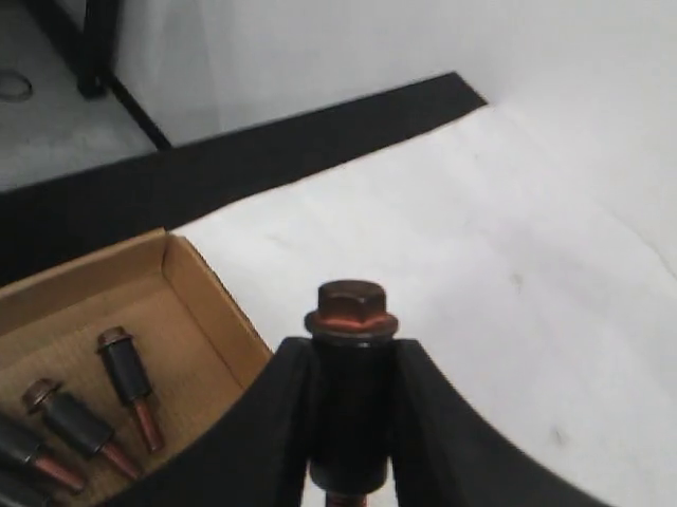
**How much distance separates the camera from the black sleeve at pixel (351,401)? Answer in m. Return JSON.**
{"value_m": 0.104}

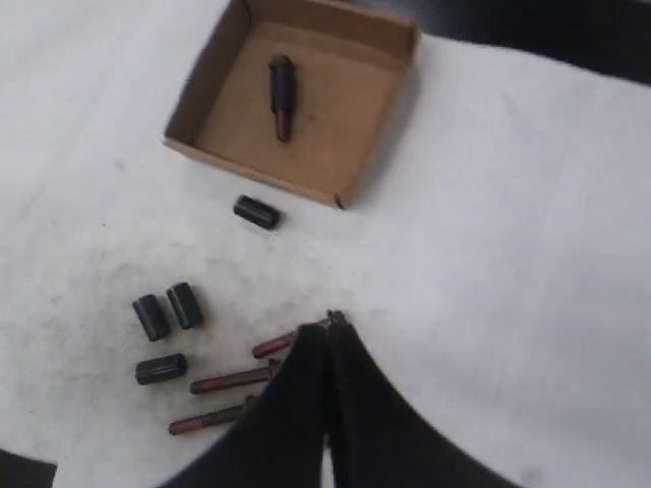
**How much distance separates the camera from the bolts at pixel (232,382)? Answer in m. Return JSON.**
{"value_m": 0.382}

